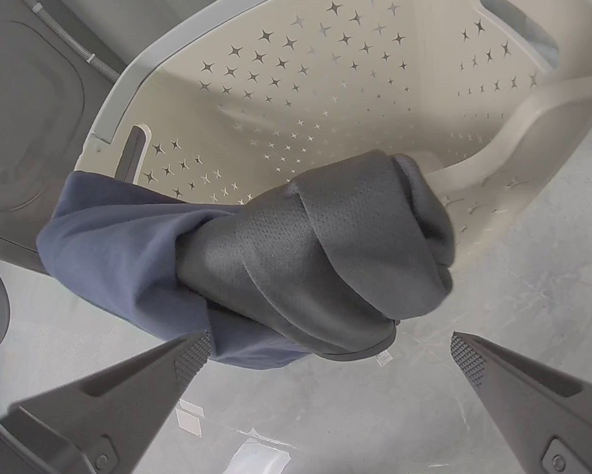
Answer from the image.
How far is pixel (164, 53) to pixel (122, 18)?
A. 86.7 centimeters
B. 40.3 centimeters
B. 40.3 centimeters
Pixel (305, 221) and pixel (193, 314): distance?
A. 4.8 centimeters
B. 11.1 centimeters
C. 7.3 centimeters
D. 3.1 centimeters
C. 7.3 centimeters
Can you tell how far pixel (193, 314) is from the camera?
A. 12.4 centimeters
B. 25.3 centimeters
A. 12.4 centimeters
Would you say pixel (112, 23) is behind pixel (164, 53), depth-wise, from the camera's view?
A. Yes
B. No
A. Yes
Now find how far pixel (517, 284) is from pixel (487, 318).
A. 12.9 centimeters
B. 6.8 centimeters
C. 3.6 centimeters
B. 6.8 centimeters
